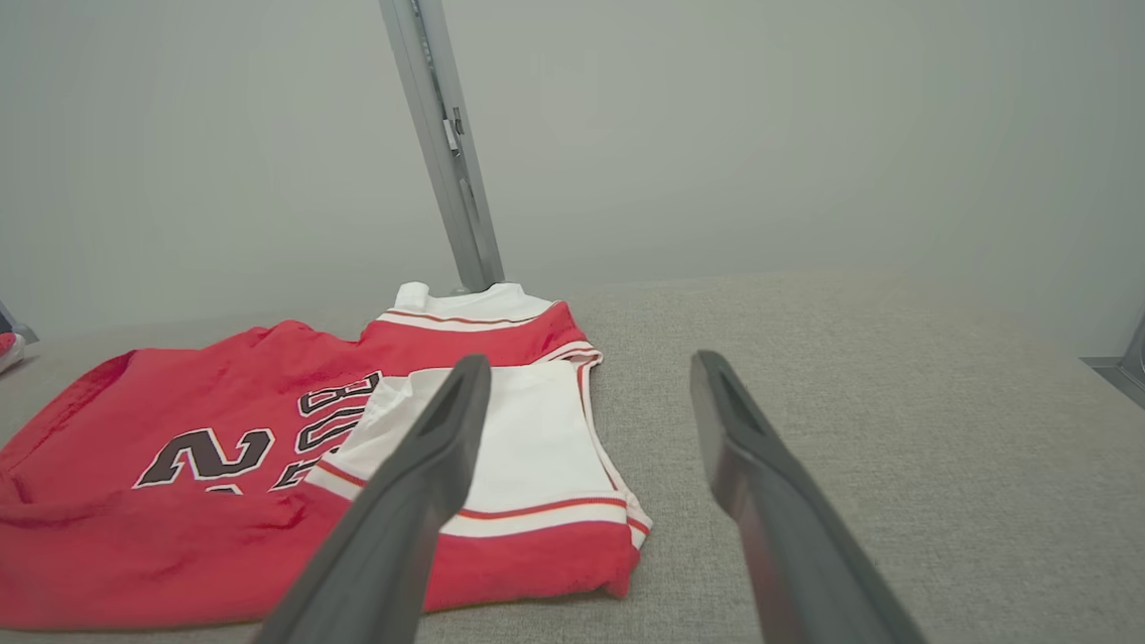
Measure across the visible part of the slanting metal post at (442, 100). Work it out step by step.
Actual size ≈ 7.3 cm
Edge pixels: (409, 108), (461, 96)
Size in the image = √((461 − 409)² + (108 − 96)²) = 53 px
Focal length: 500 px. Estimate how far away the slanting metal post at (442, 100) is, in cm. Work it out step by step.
Distance = focal length × actual size ÷ size in the image = 500 × 7.3 ÷ 53 = 68.9 cm
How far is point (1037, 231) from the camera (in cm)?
64.6
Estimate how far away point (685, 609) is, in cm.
20.0
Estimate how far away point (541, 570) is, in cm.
20.5
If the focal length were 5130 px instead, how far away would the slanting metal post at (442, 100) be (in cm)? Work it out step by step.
Distance = focal length × actual size ÷ size in the image = 5130 × 7.3 ÷ 53 = 706.6 cm
